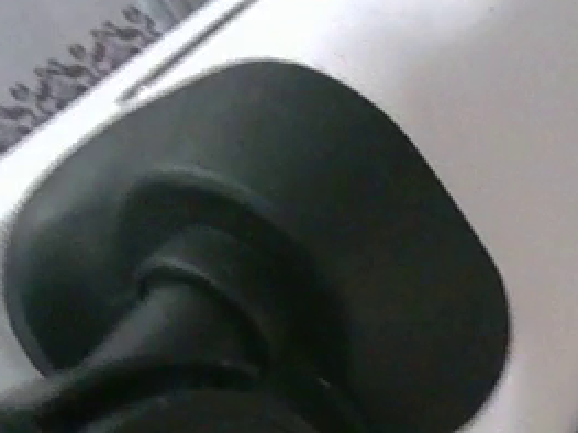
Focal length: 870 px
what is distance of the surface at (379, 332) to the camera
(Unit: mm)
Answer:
147 mm.
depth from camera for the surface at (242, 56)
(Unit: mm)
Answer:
166 mm.
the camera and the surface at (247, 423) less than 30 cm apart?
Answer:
Yep.
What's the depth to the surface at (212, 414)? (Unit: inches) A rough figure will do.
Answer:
5 in.
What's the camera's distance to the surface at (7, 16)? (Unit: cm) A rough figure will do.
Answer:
76 cm.
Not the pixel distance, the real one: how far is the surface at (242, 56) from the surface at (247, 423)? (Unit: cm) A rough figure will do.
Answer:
7 cm.
